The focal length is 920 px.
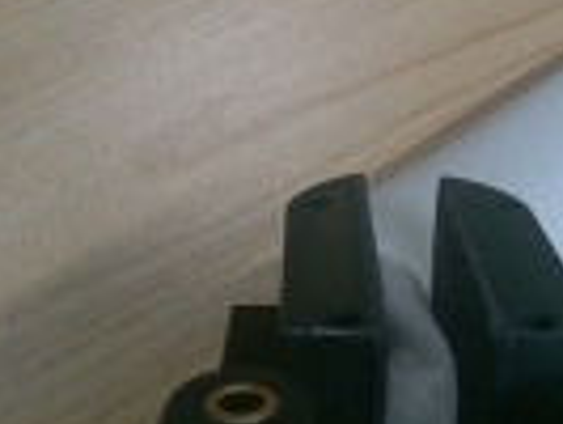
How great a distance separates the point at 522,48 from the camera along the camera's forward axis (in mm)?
166

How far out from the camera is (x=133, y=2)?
0.479ft

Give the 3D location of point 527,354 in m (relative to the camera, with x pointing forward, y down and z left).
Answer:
(0.073, 0.011, -0.020)

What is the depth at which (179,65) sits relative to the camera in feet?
0.47

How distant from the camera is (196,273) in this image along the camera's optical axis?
0.430ft

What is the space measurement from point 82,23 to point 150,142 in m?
0.02

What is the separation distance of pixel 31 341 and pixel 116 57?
46 mm

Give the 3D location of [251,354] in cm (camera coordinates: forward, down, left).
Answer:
(8.4, 1.3, 0.3)

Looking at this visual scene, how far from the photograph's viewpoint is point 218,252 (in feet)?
0.44

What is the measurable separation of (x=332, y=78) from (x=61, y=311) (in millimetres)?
58

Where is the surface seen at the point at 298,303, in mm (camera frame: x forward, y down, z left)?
(81, 8, -2)

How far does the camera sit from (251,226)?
13.7 cm

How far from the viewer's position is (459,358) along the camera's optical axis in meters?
0.09

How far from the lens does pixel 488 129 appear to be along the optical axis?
15.3cm

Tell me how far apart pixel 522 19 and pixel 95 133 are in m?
0.08

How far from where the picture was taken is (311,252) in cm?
8.9
